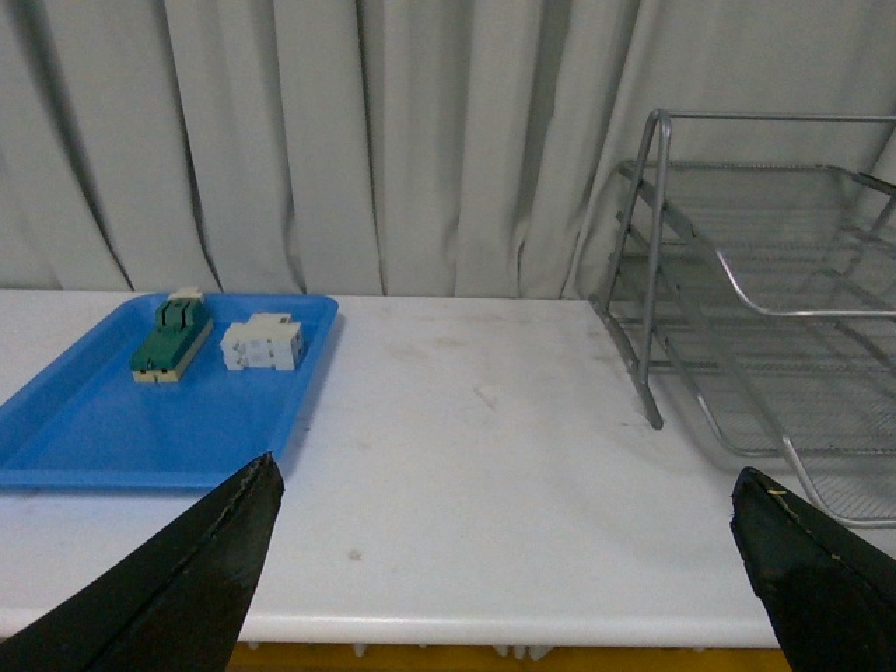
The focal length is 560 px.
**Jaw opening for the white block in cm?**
8.5 centimeters

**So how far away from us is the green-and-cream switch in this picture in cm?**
60.1 centimeters

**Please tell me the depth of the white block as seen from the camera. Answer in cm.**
57.9 centimeters

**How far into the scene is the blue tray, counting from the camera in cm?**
51.9 centimeters

